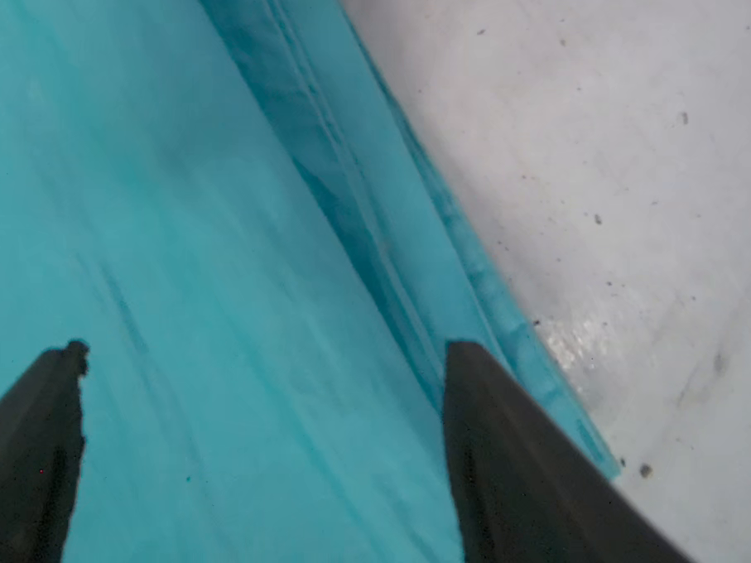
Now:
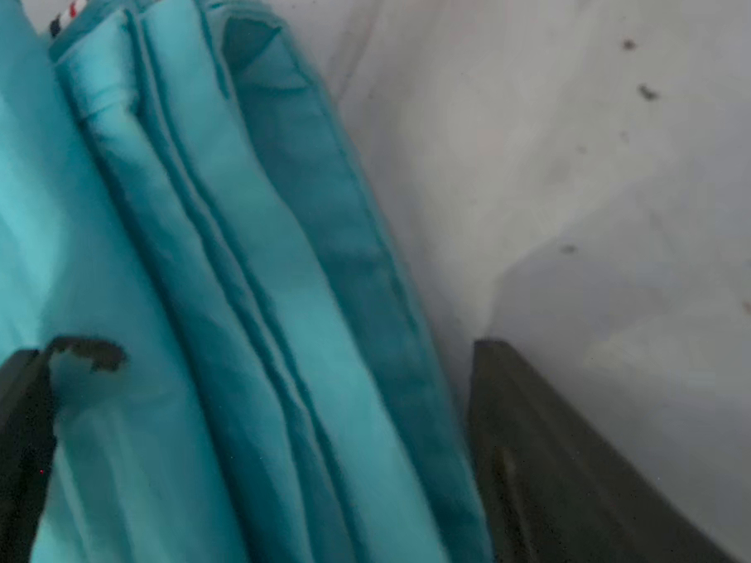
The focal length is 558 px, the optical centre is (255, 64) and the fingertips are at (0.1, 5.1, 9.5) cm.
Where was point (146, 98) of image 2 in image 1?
out of view
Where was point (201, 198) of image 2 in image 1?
[282, 9]
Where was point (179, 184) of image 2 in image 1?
out of view
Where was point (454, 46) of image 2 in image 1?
out of view
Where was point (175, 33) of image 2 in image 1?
out of view
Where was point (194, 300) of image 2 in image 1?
[280, 83]
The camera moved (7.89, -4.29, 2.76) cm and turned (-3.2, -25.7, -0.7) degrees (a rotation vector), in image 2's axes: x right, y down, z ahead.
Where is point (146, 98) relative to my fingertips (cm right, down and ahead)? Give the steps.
In image 1: out of view, so can't triangulate
Depth: about 10.5 cm
Right of the camera = (x - centre x) * depth / focal length = (146 - 255) * 10.5 / 558 = -2.1 cm
Down from the camera = (y - centre y) * depth / focal length = (98 - 64) * 10.5 / 558 = 0.6 cm
Offset = (right, down, depth) - fingertips = (-2.1, 0.6, 10.5) - (0.1, 5.1, 9.5) = (-2.2, -4.5, 1.0) cm
Between the fingers? no
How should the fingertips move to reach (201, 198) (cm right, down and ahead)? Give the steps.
In image 1: (282, 9)
Lens distortion: small
Corrected for the turn = (282, 9) rotated by (3.2, 25.7, 0.7) degrees = (560, -31)
Disparity in x = 560 - 201 = 359 px
Pixels from centre = 560 - 255 = 305 px
Depth = (focal length * move right - pixels from centre * move ahead) / disparity = (558 * 7.89 - 305 * 2.76) / 359 = (4402.62 - 841.8) / 359 = 3560.82 / 359 = 9.9 cm
Right of the camera: about -1.0 cm
Down from the camera: about 2.2 cm
Offset = (right, down, depth) - fingertips = (-1.0, 2.2, 9.9) - (0.1, 5.1, 9.5) = (-1.1, -2.9, 0.4) cm
Between the fingers? no
